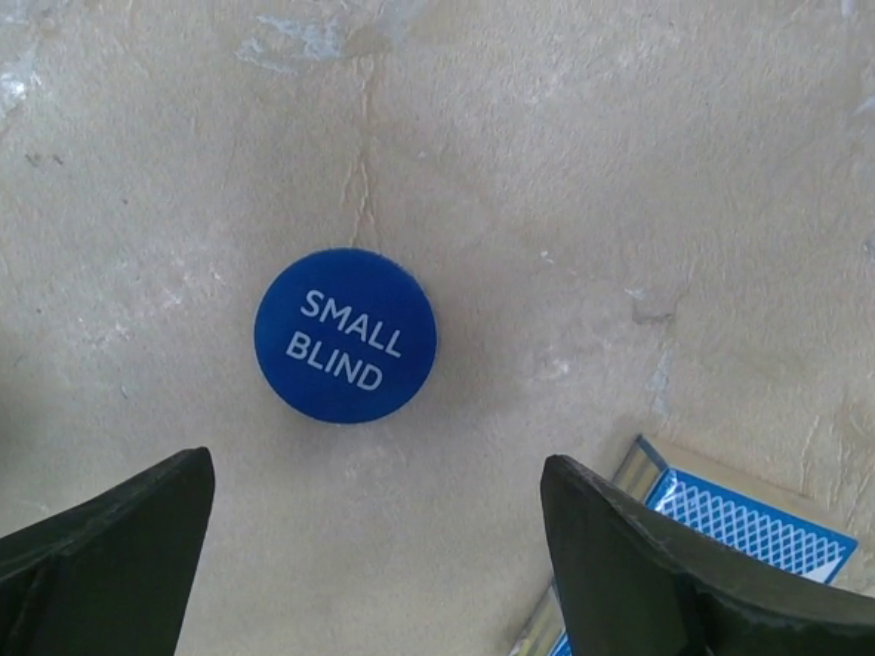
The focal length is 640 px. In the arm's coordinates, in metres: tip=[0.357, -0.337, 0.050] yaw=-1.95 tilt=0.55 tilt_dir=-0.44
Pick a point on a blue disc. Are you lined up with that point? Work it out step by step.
Blue disc: pixel (345, 317)
Where the gripper would land: (377, 412)
Gap right in the picture ≈ -0.008 m
Gap up in the picture ≈ 0.027 m
Picture right, in the arm's axes = (cos(yaw), sin(yaw)) = (cos(-1.95), sin(-1.95)) = (-0.370, -0.929)
Picture up, in the arm's axes = (-sin(yaw), cos(yaw)) = (0.929, -0.370)
Move = gap right * picture right + gap up * picture up = -0.008 * (-0.370, -0.929) + 0.027 * (0.929, -0.370) = (0.028, -0.003) m
Target = tip + move = (0.357, -0.337) + (0.028, -0.003) = (0.385, -0.340) m
Length of the move = sqrt(0.028^2 + (-0.003)^2) = 0.028 m
Lined up (within 0.02 m)? 0.028 >= 0.02, so no
